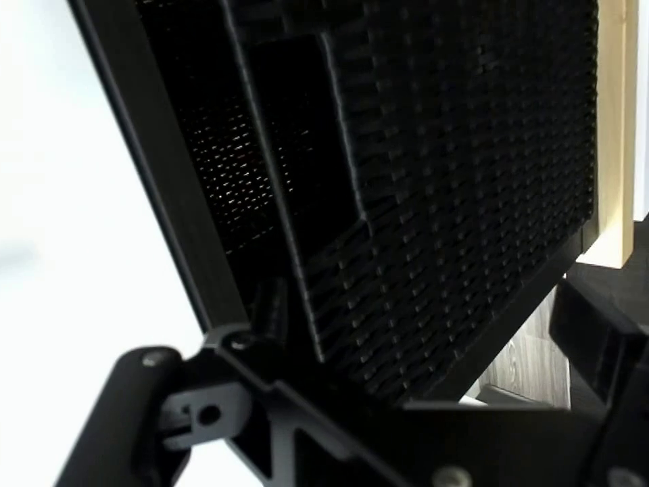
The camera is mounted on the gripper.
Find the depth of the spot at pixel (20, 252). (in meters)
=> 0.141 meters from the camera.
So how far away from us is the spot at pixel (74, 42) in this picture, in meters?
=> It's about 0.143 meters away.
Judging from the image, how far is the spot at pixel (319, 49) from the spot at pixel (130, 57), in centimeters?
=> That's roughly 7.2 centimeters.
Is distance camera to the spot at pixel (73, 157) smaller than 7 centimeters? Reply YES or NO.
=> NO
